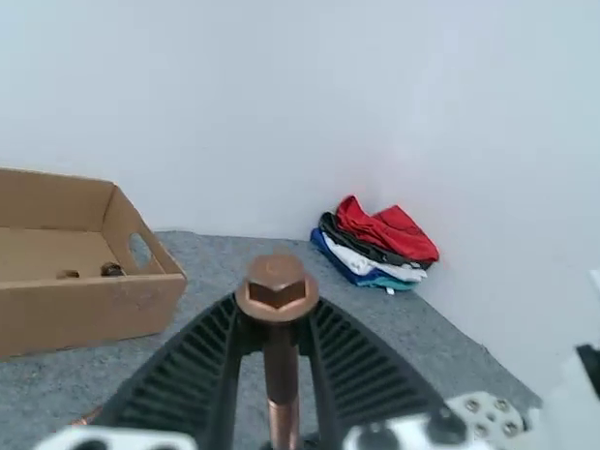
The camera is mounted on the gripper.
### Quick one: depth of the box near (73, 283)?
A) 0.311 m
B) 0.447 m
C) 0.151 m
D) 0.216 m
A

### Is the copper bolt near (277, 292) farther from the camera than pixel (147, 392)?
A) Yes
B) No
A

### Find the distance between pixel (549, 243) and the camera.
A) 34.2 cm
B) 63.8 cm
B

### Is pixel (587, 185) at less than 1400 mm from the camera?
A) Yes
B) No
A

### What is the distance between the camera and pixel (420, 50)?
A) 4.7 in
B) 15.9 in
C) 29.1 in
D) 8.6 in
C

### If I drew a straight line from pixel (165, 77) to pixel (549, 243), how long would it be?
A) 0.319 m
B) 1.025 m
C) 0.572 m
C

